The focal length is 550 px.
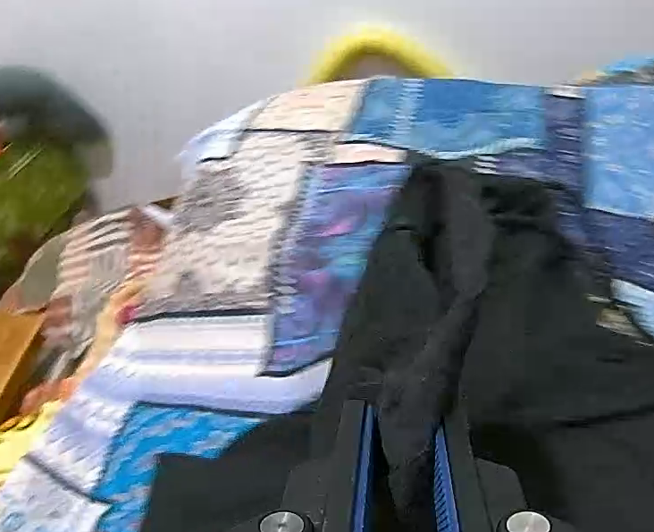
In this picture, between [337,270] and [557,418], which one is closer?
[557,418]

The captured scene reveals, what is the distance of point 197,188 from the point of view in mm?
659

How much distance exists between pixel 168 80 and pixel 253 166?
3.325ft

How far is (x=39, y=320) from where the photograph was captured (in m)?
0.776

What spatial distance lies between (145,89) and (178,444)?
131.7cm

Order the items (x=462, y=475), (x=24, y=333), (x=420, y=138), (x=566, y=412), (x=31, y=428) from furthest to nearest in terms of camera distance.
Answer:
(x=24, y=333), (x=420, y=138), (x=31, y=428), (x=566, y=412), (x=462, y=475)

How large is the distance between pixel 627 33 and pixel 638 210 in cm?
93.8

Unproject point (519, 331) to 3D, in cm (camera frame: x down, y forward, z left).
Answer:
(4.0, 31.9, -11.6)

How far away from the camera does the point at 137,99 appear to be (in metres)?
1.552

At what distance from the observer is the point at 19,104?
4.380ft

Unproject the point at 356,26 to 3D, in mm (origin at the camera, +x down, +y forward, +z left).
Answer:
(-612, 1318, -62)

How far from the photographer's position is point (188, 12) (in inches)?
53.52

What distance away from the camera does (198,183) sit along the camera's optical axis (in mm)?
664

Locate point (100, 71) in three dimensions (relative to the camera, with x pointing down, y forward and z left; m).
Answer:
(-0.584, 1.506, 0.698)

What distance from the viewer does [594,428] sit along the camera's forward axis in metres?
0.268

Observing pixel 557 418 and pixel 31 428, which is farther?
pixel 31 428

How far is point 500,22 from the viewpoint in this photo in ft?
4.048

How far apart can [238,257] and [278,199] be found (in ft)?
0.281

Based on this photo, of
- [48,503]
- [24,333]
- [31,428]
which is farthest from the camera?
[24,333]

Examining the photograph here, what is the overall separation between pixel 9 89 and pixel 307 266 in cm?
125.9

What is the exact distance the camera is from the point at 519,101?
24.80 inches

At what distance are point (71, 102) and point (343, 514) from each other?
5.410ft

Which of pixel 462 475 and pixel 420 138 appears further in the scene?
pixel 420 138
